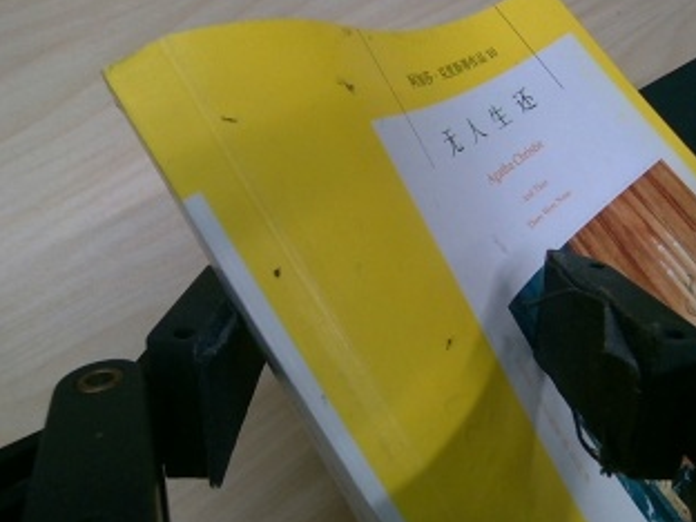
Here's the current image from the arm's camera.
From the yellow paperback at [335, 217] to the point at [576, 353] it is 5.2 centimeters.
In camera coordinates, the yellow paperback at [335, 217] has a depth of 10.0 centimeters.
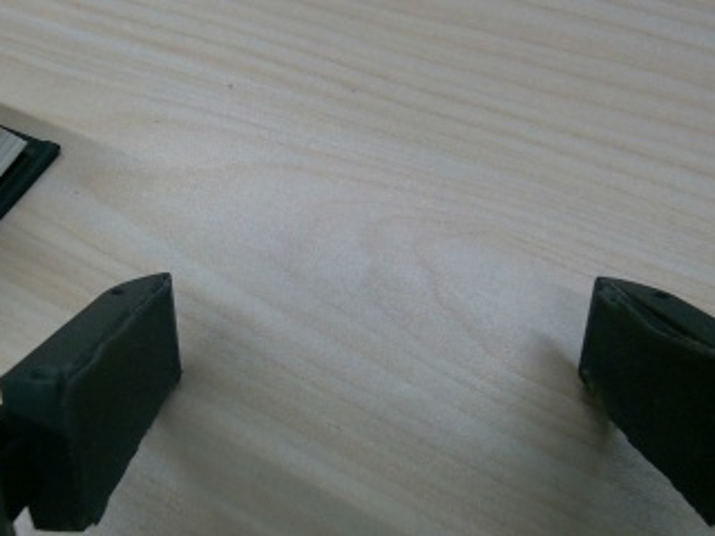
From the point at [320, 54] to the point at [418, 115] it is 3.7 centimeters.
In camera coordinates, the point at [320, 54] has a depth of 14.6 centimeters.
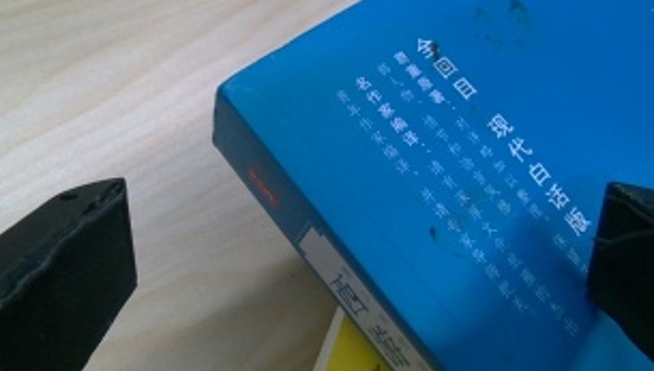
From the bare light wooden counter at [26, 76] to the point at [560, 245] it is 20.1 centimeters.
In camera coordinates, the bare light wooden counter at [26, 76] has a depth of 18.5 centimeters.
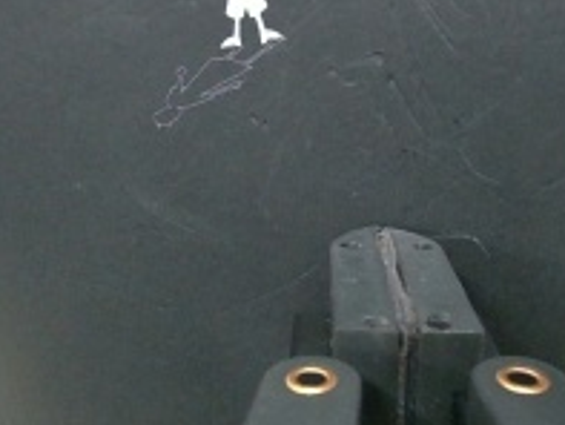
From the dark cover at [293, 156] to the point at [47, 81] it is 5.0 centimeters.
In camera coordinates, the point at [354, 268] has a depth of 9.3 centimeters.
